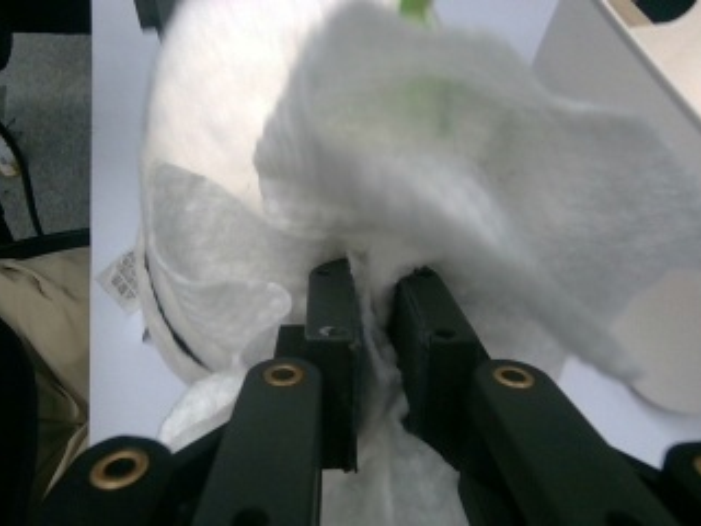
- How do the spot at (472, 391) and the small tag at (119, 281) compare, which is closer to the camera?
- the spot at (472, 391)
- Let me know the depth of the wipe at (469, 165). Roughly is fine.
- 10 centimetres
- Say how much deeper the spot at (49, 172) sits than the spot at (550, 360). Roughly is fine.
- 106 centimetres
